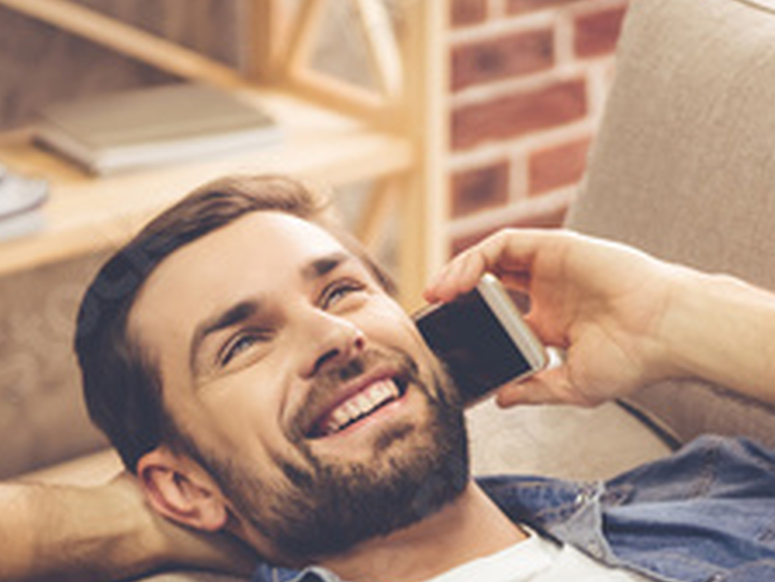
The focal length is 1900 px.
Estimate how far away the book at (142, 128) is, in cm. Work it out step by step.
Endpoints: (40, 144), (261, 108)
Actual span: about 27.2 cm
Span in the image = sqrt((261 - 40)^2 + (144 - 108)^2) = 224 px
Distance = focal length * actual span / span in the image = 1900 * 27.2 / 224 = 230.7 cm
